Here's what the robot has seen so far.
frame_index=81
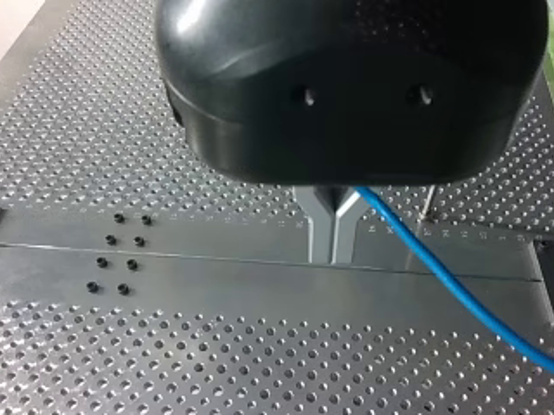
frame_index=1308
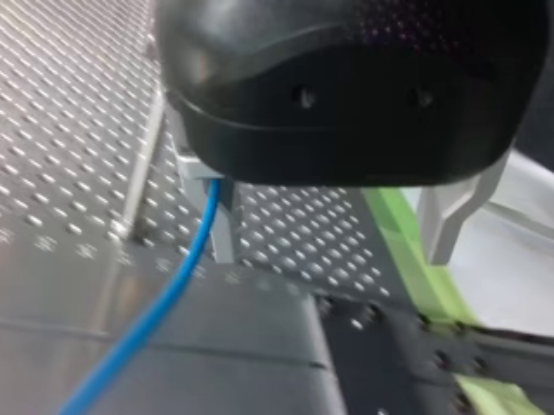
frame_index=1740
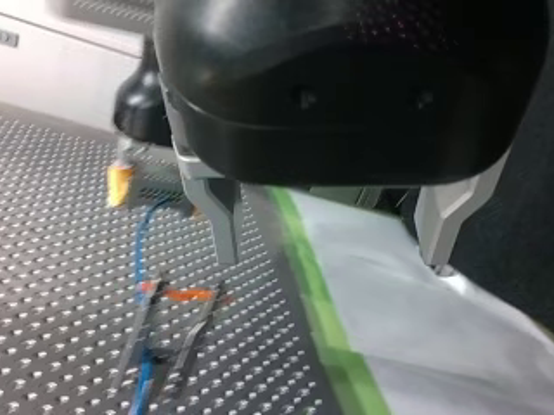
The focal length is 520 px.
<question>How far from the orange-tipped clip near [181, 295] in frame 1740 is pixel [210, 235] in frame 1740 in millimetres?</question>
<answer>About 406 millimetres, straight-line.</answer>
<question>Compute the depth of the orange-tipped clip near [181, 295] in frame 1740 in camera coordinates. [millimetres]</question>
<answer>That's 228 millimetres.</answer>
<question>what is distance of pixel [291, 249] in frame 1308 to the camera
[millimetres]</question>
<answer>About 353 millimetres.</answer>
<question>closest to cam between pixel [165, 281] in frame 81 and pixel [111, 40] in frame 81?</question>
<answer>I'd say pixel [165, 281] in frame 81.</answer>
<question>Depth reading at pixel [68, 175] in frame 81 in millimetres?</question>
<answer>Around 627 millimetres.</answer>
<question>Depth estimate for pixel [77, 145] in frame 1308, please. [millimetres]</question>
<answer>Close to 353 millimetres.</answer>
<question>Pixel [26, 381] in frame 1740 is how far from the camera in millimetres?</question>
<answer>It's 358 millimetres away.</answer>
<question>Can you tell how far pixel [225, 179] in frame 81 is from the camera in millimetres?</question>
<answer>623 millimetres from the camera.</answer>
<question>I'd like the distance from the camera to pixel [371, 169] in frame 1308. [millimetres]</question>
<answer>91 millimetres.</answer>
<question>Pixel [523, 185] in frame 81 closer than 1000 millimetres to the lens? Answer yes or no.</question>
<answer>yes</answer>
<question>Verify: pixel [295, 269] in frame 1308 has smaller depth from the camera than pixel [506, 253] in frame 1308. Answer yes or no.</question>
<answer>yes</answer>
